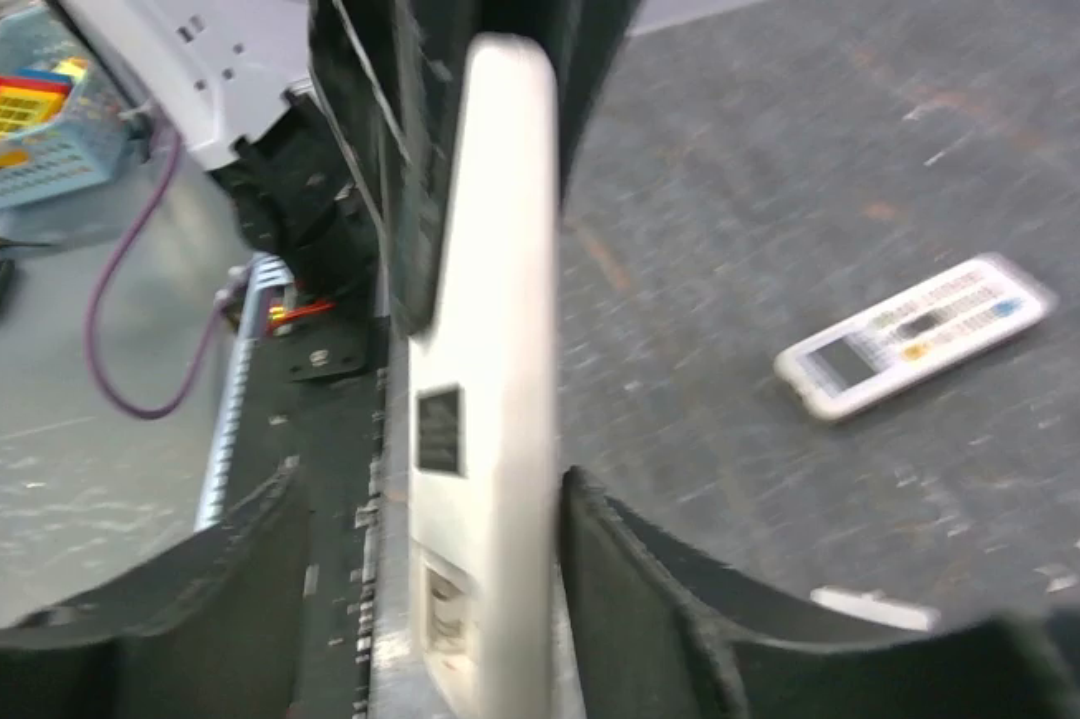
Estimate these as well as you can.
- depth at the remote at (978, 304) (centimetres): 38
